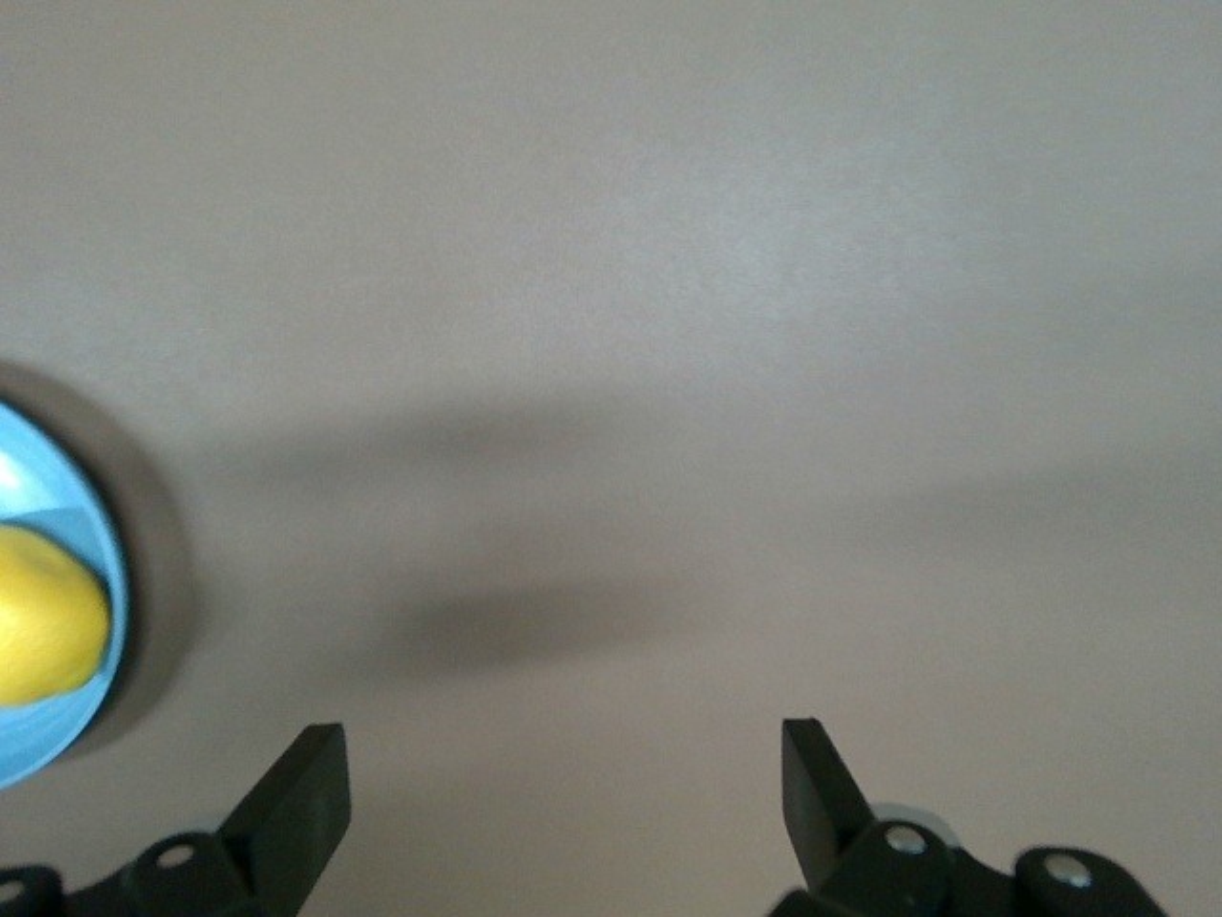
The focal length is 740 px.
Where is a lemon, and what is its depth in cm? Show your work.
Pixel: (52, 602)
Endpoints: (54, 543), (54, 694)
Apparent size = 694 − 543 = 151 px
Actual size ≈ 6.6 cm
Depth = focal length × actual size / apparent size = 740 × 6.6 / 151 = 32.3 cm
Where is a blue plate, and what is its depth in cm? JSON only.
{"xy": [48, 497], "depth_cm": 32.8}
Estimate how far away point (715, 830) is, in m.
0.372
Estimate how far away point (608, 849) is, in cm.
37.4
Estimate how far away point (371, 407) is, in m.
0.334
